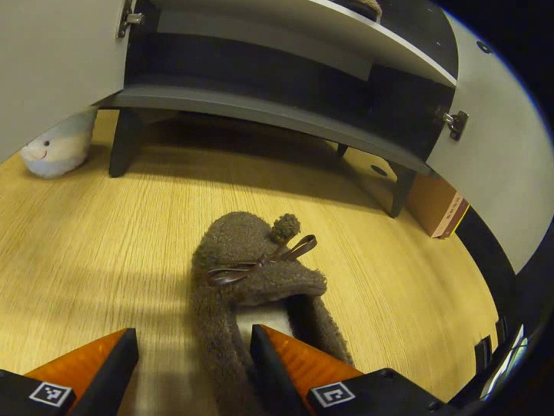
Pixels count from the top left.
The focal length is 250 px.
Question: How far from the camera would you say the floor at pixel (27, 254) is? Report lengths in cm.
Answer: Approximately 13.7cm.

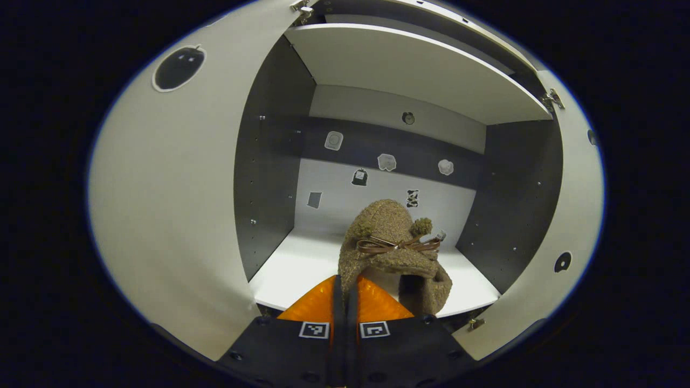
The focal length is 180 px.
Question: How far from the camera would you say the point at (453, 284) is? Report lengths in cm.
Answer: Approximately 24.4cm.

